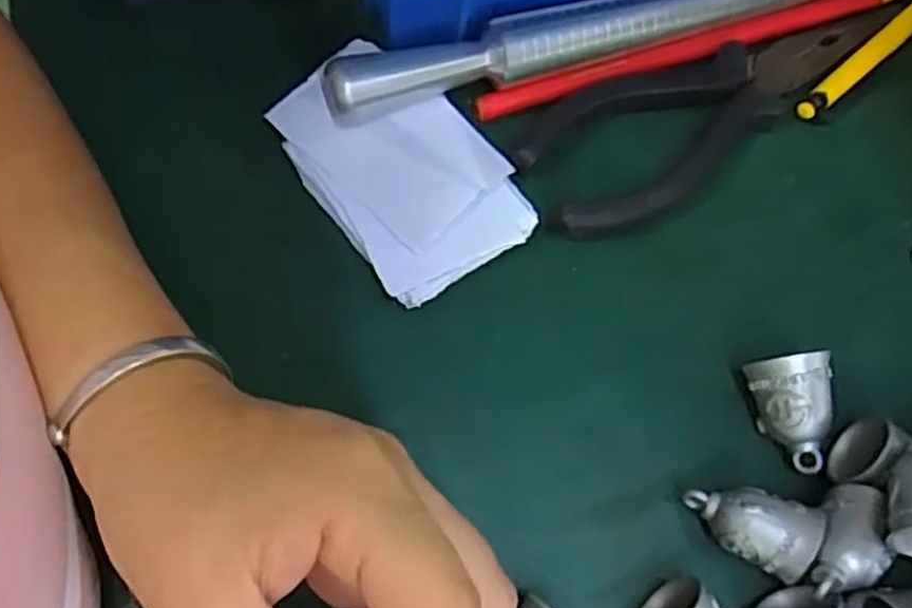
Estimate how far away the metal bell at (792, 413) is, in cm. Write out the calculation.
Edge pixels: (804, 352), (804, 475)
Actual span across the view: about 4.0 cm
Span in the image = 475 - 352 = 123 px
Focal length: about 770 px
Depth = focal length * actual span / span in the image = 770 * 4.0 / 123 = 25.0 cm
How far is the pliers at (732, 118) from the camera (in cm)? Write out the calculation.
Edge pixels: (512, 154), (871, 34)
Actual span across the view: about 13.7 cm
Span in the image = sqrt((871 - 512)^2 + (154 - 34)^2) = 379 px
Depth = focal length * actual span / span in the image = 770 * 13.7 / 379 = 27.8 cm
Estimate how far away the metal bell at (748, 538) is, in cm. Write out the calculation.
Edge pixels: (682, 501), (821, 548)
Actual span across the view: about 4.6 cm
Span in the image = sqrt((821 - 682)^2 + (548 - 501)^2) = 147 px
Depth = focal length * actual span / span in the image = 770 * 4.6 / 147 = 24.1 cm
